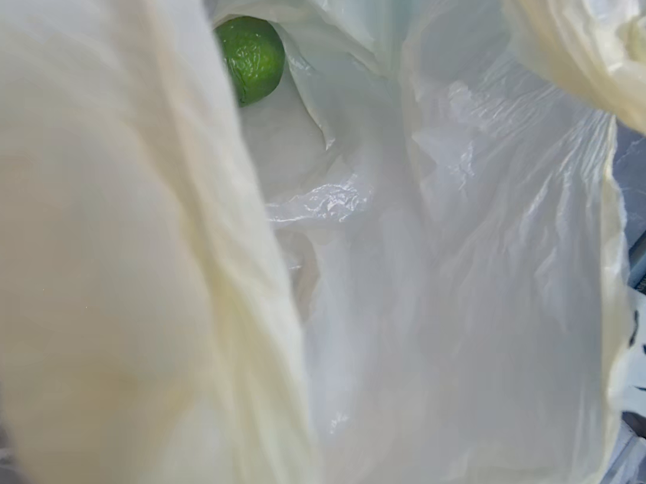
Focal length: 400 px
What's the depth to pixel (292,142)? Roughly is fine. Tell me briefly.
By my estimate, pixel (292,142) is 12 in from the camera.
What's the depth to pixel (252,28)? Roughly is fine. Tell me briefly.
By my estimate, pixel (252,28) is 10 in from the camera.
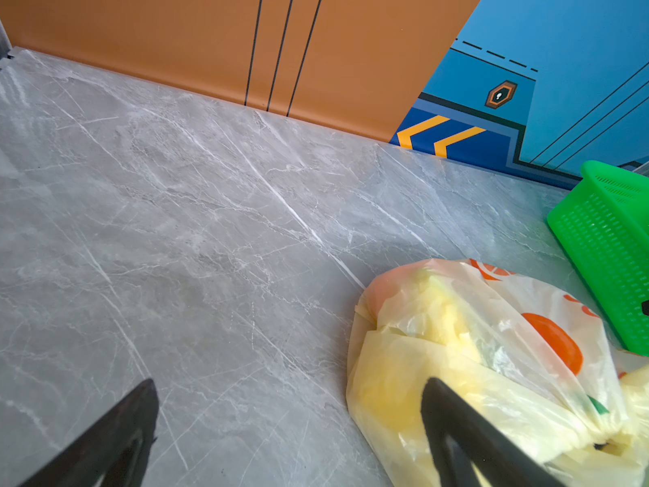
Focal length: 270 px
What's the depth to pixel (392,210)? Roughly is fine. Tell me briefly.
By my estimate, pixel (392,210) is 16 in from the camera.
What's the depth to pixel (132,413)? Roughly is fine. Tell me briefly.
By my estimate, pixel (132,413) is 3 in from the camera.
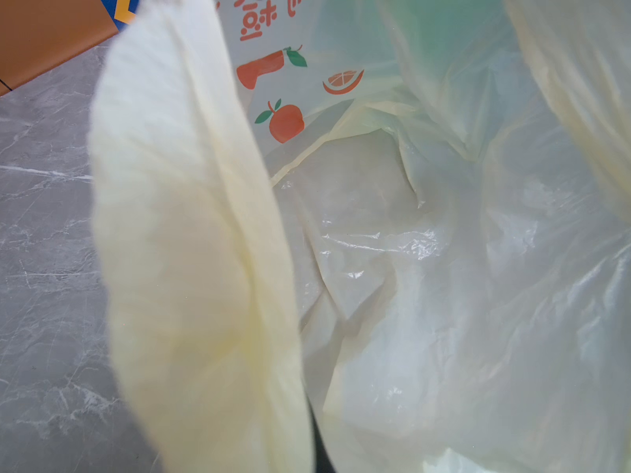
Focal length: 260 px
What's the depth to pixel (28,83)? Roughly is fine. Tell me briefly.
By my estimate, pixel (28,83) is 15 in from the camera.
What's the depth to pixel (20,222)? Roughly is fine. Tell me briefly.
By my estimate, pixel (20,222) is 11 in from the camera.
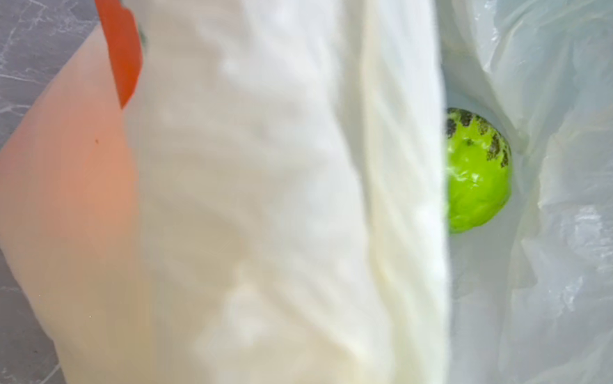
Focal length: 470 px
What's the depth to pixel (522,44)? Roughly is fine. Tell me briefly.
By my estimate, pixel (522,44) is 10 in from the camera.
What's the depth to pixel (525,134)? Roughly is fine. Tell me briefly.
By my estimate, pixel (525,134) is 11 in from the camera.
